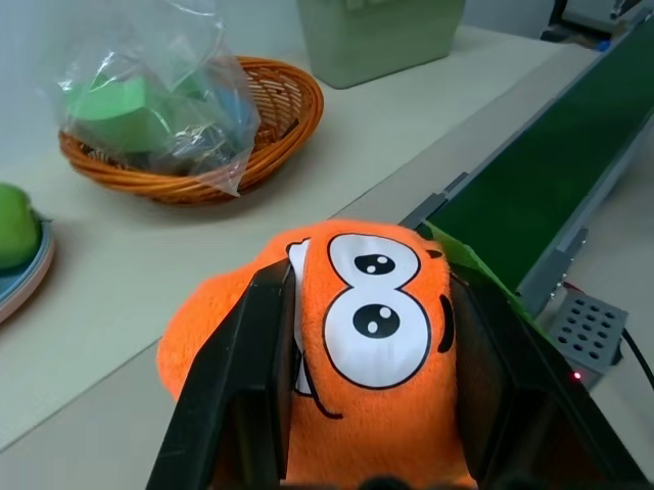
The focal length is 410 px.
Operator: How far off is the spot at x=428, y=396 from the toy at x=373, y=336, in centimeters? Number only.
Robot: 1.6
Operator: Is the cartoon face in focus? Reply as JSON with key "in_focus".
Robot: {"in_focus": true}
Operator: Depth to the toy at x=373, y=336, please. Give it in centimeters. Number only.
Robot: 8.4
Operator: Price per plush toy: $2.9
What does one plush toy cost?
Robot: $2.9
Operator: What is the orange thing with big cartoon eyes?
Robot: It is a soft plush toy.
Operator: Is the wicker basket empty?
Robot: No, it isn't.
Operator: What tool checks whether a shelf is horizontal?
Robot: A spirit level.
